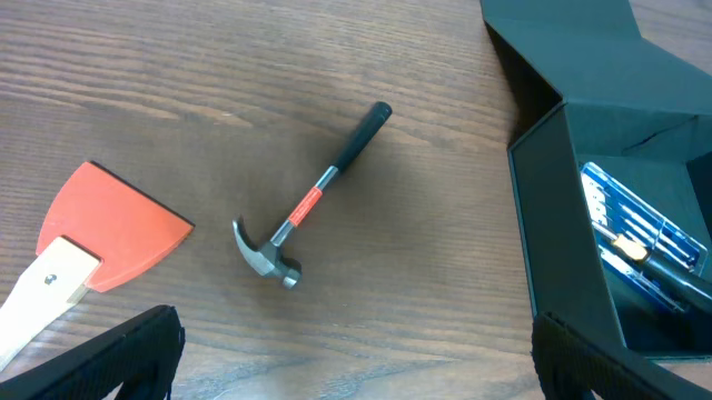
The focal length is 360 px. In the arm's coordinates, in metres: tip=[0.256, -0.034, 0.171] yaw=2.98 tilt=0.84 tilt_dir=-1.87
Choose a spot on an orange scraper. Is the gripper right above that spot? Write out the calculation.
Orange scraper: at (109, 232)
Where the gripper would land: (316, 335)
Gap right in the picture ≈ -0.152 m
Gap up in the picture ≈ 0.066 m
Picture right, in the arm's axes = (cos(yaw), sin(yaw)) = (cos(2.98), sin(2.98)) = (-0.987, 0.161)
Picture up, in the arm's axes = (-sin(yaw), cos(yaw)) = (-0.161, -0.987)
Move = gap right × picture right + gap up × picture up = -0.152 × (-0.987, 0.161) + 0.066 × (-0.161, -0.987) = (0.139, -0.090) m
Goal = tip + move = (0.256, -0.034) + (0.139, -0.090) = (0.395, -0.124) m
Distance to move = √(0.139² + (-0.090)²) = 0.166 m
Lined up (within 0.02 m)? 0.166 ≥ 0.02, so no
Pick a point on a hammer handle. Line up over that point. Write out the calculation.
Hammer handle: at (374, 120)
Where the gripper would land: (316, 335)
Gap right in the picture ≈ 0.040 m
Gap up in the picture ≈ 0.182 m
Picture right, in the arm's axes = (cos(yaw), sin(yaw)) = (cos(2.98), sin(2.98)) = (-0.987, 0.161)
Picture up, in the arm's axes = (-sin(yaw), cos(yaw)) = (-0.161, -0.987)
Move = gap right × picture right + gap up × picture up = 0.040 × (-0.987, 0.161) + 0.182 × (-0.161, -0.987) = (-0.069, -0.173) m
Goal = tip + move = (0.256, -0.034) + (-0.069, -0.173) = (0.187, -0.207) m
Distance to move = √((-0.069)² + (-0.173)²) = 0.186 m
Already lined up (within 0.02 m)? 0.186 ≥ 0.02, so no
